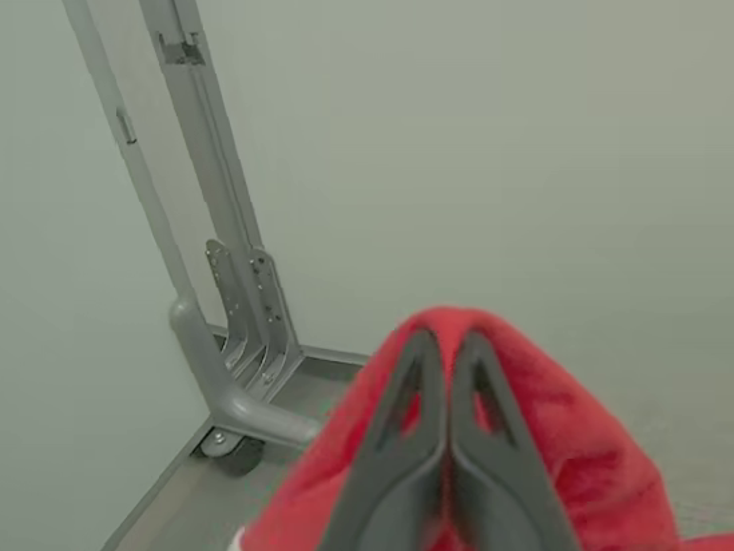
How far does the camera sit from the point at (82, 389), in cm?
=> That's 66.3 cm.
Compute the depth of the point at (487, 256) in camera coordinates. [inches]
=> 29.1 in, roughly.
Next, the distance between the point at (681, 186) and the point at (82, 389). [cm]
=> Roughly 61.8 cm.
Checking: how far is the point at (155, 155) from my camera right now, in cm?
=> The camera is 79.6 cm from the point at (155, 155).
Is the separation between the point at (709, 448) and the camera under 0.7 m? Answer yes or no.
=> yes
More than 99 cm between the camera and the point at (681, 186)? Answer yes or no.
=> no
